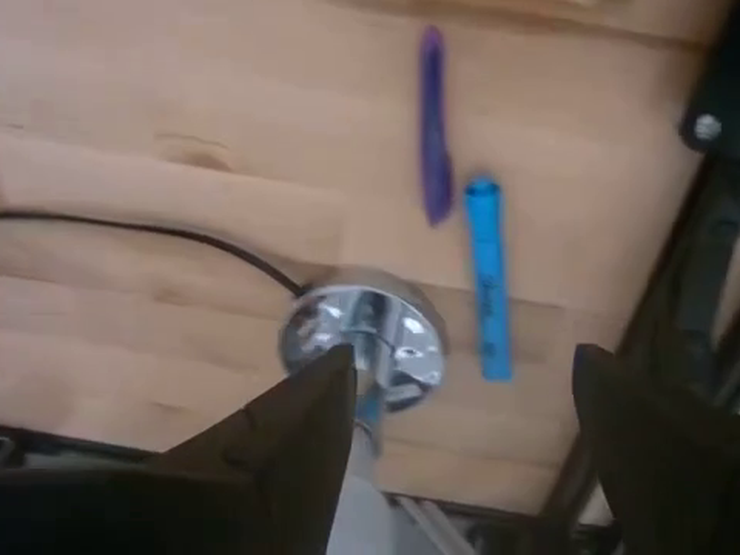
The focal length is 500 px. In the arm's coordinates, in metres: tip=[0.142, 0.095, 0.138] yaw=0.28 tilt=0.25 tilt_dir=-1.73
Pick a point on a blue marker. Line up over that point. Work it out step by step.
Blue marker: pixel (481, 201)
Spot straight below the gripper: (478, 143)
Gap right in the picture ≈ 0.004 m
Gap up in the picture ≈ -0.024 m
Picture right, in the arm's axes = (cos(yaw), sin(yaw)) = (cos(0.28), sin(0.28)) = (0.961, 0.276)
Picture up, in the arm's axes = (-sin(yaw), cos(yaw)) = (-0.276, 0.961)
Move = gap right · picture right + gap up · picture up = 0.004 · (0.961, 0.276) + (-0.024) · (-0.276, 0.961) = (0.010, -0.022) m
Goal = tip + move = (0.142, 0.095) + (0.010, -0.022) = (0.152, 0.073) m
Length of the move = √(0.010² + (-0.022)²) = 0.024 m
Lined up before moving (within 0.02 m)? 0.024 ≥ 0.02, so no
